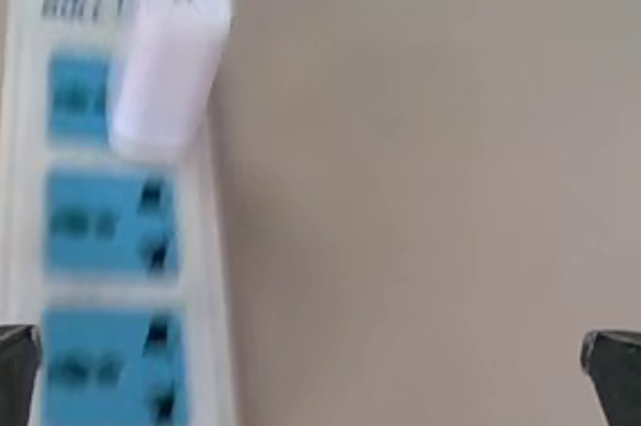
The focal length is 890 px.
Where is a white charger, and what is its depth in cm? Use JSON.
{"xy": [179, 30], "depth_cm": 21.9}
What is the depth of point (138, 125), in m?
0.240
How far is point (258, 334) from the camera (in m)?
0.266
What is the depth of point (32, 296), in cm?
21.8
